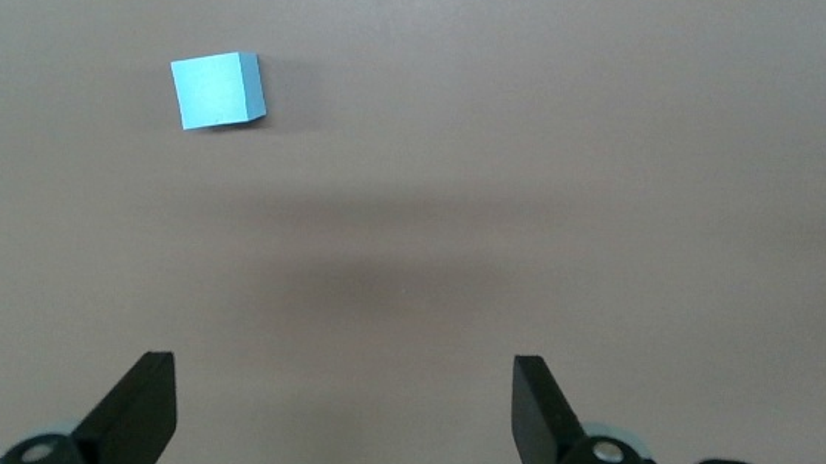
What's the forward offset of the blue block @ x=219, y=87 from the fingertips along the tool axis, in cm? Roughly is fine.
34
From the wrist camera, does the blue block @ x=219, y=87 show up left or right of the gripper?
left
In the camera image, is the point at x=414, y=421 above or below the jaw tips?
below
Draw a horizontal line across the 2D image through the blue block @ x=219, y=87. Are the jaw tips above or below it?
below
